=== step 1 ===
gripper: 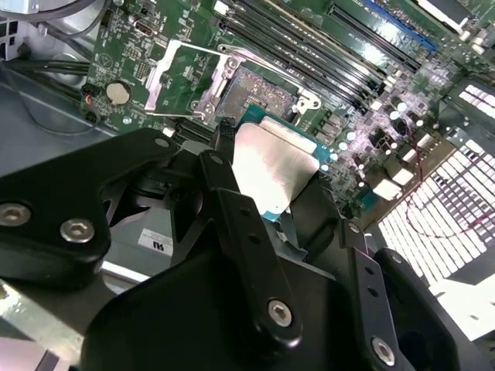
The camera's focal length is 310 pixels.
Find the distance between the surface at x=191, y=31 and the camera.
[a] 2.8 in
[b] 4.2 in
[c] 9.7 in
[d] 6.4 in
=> [c] 9.7 in
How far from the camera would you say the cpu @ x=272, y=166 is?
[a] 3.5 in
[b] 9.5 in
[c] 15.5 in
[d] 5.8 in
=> [d] 5.8 in
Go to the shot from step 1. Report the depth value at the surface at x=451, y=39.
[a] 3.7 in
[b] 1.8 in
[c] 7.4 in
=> [c] 7.4 in
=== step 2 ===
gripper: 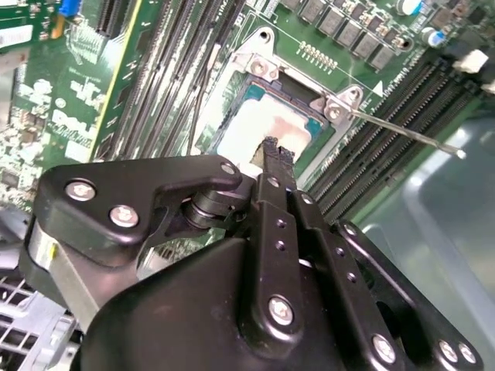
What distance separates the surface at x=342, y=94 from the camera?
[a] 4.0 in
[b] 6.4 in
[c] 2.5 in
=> [b] 6.4 in
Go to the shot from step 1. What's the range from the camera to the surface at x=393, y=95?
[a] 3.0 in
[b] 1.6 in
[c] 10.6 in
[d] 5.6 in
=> [c] 10.6 in
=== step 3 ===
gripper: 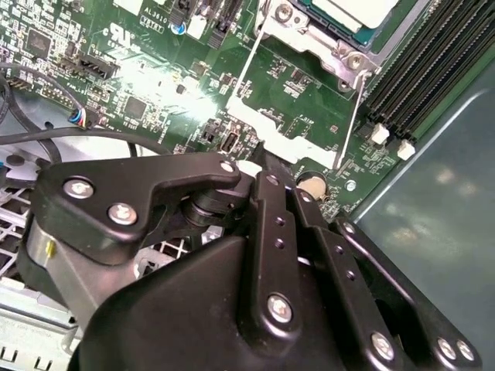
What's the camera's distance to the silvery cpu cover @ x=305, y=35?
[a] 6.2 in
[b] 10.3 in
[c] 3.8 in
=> [a] 6.2 in
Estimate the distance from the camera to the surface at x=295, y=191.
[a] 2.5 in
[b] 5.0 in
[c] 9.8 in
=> [b] 5.0 in
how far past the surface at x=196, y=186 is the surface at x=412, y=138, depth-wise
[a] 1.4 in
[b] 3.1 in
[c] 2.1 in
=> [b] 3.1 in
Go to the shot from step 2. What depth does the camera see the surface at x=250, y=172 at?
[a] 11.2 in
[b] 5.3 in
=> [b] 5.3 in
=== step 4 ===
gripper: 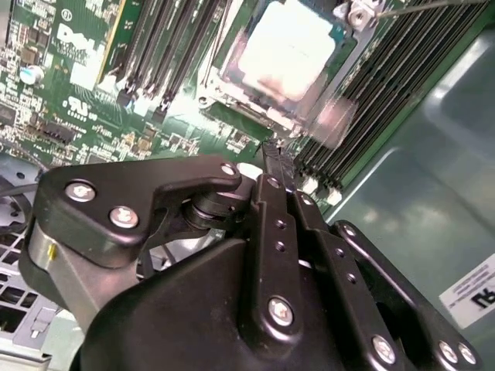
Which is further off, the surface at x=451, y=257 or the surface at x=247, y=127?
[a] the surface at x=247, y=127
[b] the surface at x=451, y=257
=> [a] the surface at x=247, y=127
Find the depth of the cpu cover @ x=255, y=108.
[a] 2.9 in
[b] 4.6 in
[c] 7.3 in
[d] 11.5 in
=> [c] 7.3 in
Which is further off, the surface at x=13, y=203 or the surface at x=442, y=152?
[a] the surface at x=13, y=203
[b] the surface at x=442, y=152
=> [a] the surface at x=13, y=203
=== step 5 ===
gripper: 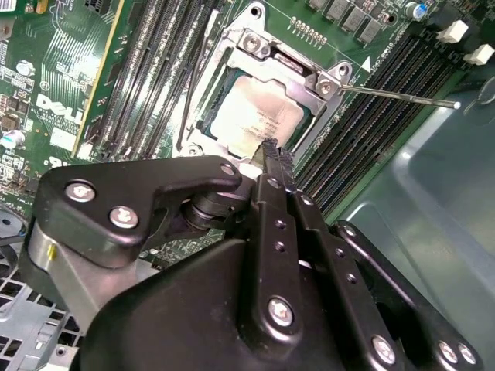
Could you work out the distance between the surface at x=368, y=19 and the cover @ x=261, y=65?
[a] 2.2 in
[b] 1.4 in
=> [a] 2.2 in
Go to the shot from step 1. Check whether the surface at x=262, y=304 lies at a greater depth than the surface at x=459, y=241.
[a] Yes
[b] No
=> [b] No
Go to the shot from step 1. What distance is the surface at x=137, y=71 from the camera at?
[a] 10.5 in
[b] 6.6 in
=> [a] 10.5 in
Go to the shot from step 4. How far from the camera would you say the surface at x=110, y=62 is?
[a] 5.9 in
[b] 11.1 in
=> [a] 5.9 in
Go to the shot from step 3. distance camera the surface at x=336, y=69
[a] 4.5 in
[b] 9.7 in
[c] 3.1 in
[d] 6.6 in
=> [d] 6.6 in
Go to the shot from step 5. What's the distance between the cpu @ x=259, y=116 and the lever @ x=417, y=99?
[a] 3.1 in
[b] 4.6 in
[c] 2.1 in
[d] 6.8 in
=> [a] 3.1 in
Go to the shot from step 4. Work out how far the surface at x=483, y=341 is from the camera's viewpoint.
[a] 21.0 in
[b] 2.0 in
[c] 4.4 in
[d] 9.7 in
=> [c] 4.4 in
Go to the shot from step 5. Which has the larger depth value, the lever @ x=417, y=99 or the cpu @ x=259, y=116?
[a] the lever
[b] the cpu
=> [b] the cpu
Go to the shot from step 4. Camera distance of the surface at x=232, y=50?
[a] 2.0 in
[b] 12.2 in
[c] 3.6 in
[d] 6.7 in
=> [d] 6.7 in
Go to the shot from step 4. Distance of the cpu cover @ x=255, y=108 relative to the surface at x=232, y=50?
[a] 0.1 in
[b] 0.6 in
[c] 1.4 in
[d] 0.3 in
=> [c] 1.4 in
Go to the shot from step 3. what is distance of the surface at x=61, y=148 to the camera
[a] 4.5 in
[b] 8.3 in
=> [b] 8.3 in
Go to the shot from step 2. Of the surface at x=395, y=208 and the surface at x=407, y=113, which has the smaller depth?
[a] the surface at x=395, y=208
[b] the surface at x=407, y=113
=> [b] the surface at x=407, y=113
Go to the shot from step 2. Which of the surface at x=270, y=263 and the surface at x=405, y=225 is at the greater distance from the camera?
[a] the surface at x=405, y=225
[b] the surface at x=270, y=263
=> [a] the surface at x=405, y=225
